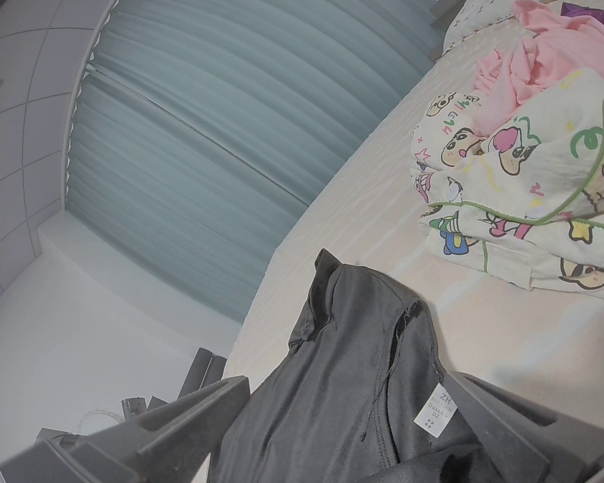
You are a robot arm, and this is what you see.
i need the depth for pixel 427,273
(A) 35.5 centimeters
(B) 18.6 centimeters
(C) 9.7 centimeters
(D) 68.1 centimeters
B
quick q: pixel 181,106 farther from cam than pixel 404,124?
(A) Yes
(B) No
A
Camera-to-pixel 526,383 range?
(A) 6.1 centimeters
(B) 1.8 centimeters
(C) 3.3 centimeters
A
Please identify which of pixel 145,264 and pixel 245,433 is nearest the camera.
(A) pixel 245,433
(B) pixel 145,264
A
i need the depth for pixel 204,350
(A) 713.2 centimeters
(B) 1343.3 centimeters
(C) 201.1 centimeters
(D) 378.7 centimeters
C
Using depth, how far is pixel 526,383 from pixel 245,433?
(A) 20.4 centimeters
(B) 41.8 centimeters
B
